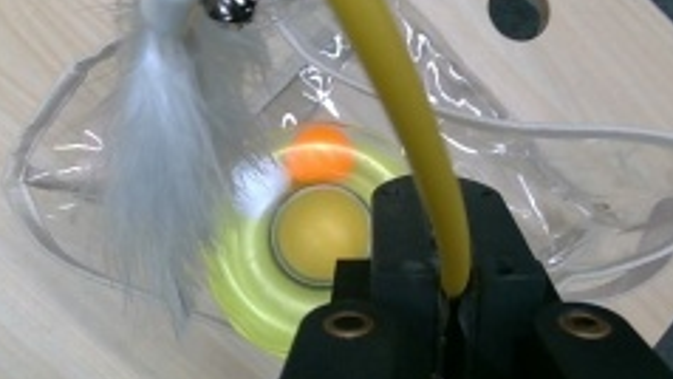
The image puts the spot at (60, 326) at a depth of 41.6cm.
From the lens, the spot at (12, 7) is about 42.4cm away.
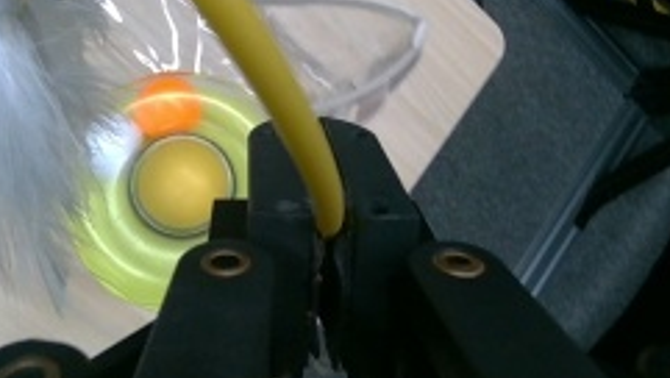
The image puts the spot at (526, 18) at a depth of 144.3cm.
From the lens, the spot at (221, 323) is about 6.5cm away.
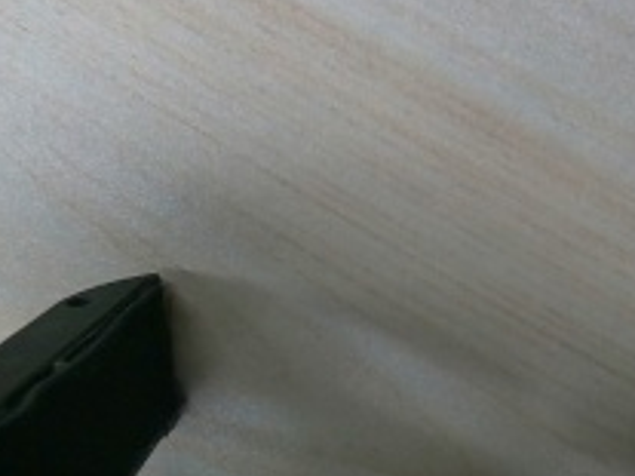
The image puts the spot at (99, 284) at a depth of 10.1cm.
From the lens, the spot at (265, 170) is about 9.4cm away.
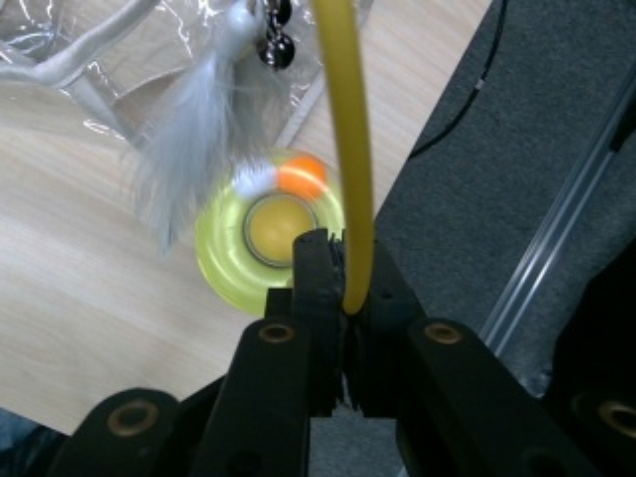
The image puts the spot at (72, 154) at a depth of 33.4cm.
From the lens, the spot at (633, 209) is about 124.9cm away.
